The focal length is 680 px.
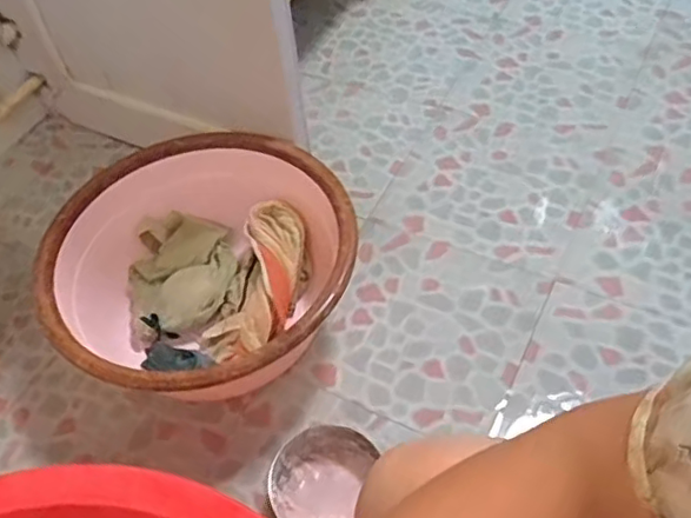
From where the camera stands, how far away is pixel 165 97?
1.19 meters

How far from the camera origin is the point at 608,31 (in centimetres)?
132.7

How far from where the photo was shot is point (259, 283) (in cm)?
90.2

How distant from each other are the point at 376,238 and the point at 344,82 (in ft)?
1.20

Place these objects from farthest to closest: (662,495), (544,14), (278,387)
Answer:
(544,14) → (278,387) → (662,495)

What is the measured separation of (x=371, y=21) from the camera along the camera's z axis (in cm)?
139.0

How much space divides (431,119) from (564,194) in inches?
10.66

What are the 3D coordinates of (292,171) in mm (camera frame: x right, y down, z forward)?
(-74, -122, 939)

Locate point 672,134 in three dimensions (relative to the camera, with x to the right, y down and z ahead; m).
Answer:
(0.530, -0.202, 1.134)

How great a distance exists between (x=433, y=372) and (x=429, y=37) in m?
0.75

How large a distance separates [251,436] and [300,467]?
3.23 inches

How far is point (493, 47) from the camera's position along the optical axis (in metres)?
1.32

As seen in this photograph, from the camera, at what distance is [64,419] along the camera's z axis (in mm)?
873

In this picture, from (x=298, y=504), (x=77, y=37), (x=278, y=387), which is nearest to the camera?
(x=298, y=504)

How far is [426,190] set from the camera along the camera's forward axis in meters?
1.09

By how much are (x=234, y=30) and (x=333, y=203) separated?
1.278 feet

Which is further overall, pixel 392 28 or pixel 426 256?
pixel 392 28

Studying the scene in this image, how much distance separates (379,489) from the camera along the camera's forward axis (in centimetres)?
37.8

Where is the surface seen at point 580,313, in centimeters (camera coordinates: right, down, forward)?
(31.6, 7.4, 93.2)

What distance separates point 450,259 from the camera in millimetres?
1003

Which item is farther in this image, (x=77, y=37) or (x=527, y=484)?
(x=77, y=37)

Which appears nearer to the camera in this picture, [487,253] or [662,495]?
[662,495]

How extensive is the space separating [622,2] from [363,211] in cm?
75.8
